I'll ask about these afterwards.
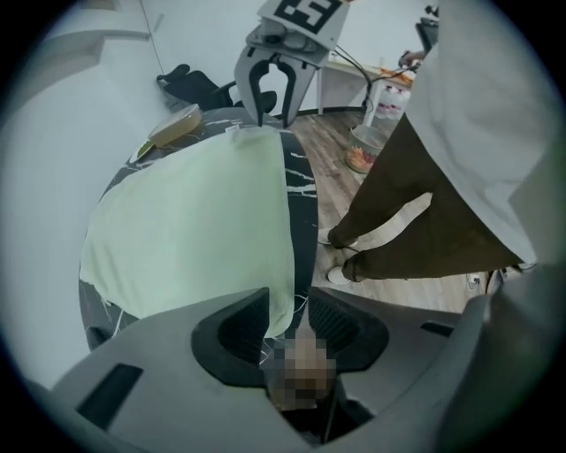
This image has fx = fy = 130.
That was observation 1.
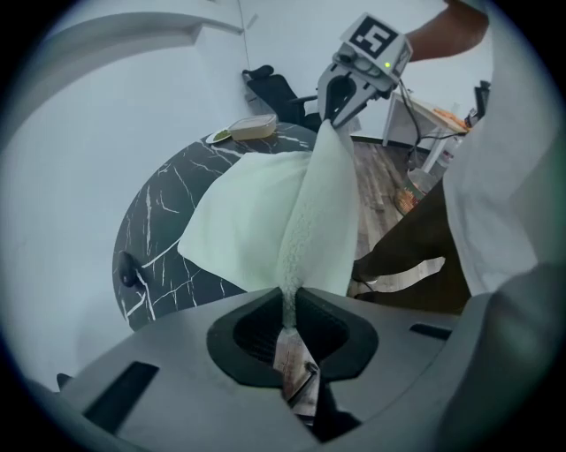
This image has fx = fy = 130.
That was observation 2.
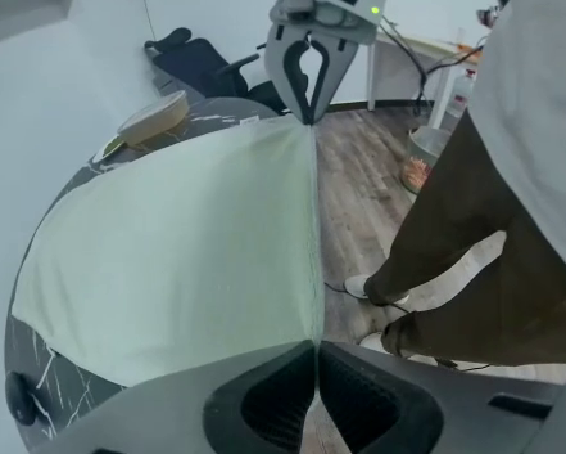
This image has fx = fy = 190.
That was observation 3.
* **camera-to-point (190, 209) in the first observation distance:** 15.4 cm
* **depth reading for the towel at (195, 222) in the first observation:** 14.6 cm
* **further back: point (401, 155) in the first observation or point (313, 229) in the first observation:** Point (401, 155) in the first observation
